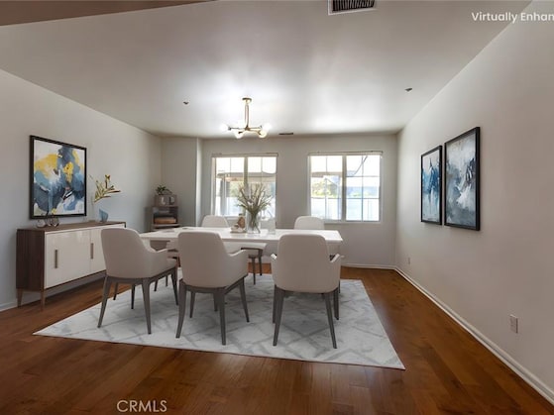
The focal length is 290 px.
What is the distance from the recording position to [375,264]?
17.8 feet

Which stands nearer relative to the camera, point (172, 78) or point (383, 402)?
point (383, 402)

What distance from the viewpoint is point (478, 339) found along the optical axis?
96.7 inches

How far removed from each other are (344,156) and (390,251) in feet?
6.48

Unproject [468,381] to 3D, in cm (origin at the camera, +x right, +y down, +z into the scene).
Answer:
(122, 112, 187)

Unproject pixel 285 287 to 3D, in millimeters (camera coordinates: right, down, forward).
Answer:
(71, 666, 2382)

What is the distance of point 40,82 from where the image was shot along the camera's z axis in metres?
3.11

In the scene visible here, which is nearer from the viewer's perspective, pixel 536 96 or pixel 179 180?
pixel 536 96

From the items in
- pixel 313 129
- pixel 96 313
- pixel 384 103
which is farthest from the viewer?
pixel 313 129

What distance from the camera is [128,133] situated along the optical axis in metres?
4.83

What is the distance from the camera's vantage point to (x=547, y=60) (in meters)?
1.76

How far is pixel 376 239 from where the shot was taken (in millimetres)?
5440

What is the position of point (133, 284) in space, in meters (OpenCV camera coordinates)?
(-1.37, 0.74, 2.69)

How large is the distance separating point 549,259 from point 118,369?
283 cm

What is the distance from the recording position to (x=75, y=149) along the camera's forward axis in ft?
12.3

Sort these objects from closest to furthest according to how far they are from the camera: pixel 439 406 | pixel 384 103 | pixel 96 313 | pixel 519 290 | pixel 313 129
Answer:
pixel 439 406 < pixel 519 290 < pixel 96 313 < pixel 384 103 < pixel 313 129

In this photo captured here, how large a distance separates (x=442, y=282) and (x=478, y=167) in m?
1.43

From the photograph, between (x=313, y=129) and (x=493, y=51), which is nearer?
(x=493, y=51)

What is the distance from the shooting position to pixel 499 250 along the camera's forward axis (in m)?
2.21

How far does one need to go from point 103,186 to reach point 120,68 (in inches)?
83.5

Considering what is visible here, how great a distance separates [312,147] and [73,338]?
4.64m

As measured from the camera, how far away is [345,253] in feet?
18.1

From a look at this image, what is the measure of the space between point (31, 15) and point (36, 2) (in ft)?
0.50
